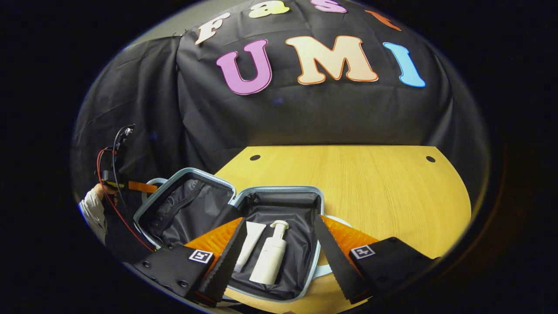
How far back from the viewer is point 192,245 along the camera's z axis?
0.242 ft

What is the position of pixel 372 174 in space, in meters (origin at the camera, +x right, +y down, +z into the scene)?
(0.345, 0.058, 0.436)

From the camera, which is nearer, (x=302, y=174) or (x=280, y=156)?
(x=302, y=174)

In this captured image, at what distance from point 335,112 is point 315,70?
0.245 metres

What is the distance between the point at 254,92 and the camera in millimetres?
617

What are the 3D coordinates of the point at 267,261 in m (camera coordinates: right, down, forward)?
(-0.024, 0.231, 0.212)

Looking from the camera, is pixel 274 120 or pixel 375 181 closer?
pixel 375 181

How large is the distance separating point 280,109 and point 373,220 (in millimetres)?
641

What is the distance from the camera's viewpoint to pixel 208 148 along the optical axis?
858 millimetres

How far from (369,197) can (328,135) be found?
41.7cm

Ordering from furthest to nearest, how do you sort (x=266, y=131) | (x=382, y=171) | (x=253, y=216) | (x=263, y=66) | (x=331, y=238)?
(x=266, y=131) > (x=263, y=66) > (x=382, y=171) > (x=253, y=216) > (x=331, y=238)

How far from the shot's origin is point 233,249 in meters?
0.088

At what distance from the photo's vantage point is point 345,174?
474 millimetres

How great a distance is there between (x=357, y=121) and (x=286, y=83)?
394mm

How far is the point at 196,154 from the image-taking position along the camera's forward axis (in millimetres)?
852

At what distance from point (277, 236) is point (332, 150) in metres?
0.514

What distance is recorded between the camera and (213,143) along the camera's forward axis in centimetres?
85.7

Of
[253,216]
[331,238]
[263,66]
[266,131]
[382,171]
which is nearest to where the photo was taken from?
[331,238]

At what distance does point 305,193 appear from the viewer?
13.56 inches

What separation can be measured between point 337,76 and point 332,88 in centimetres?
7.5

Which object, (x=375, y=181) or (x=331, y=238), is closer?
(x=331, y=238)

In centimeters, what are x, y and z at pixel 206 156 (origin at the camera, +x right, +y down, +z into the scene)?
(-51.6, -2.9, 89.2)

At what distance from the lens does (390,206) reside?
11.48 inches
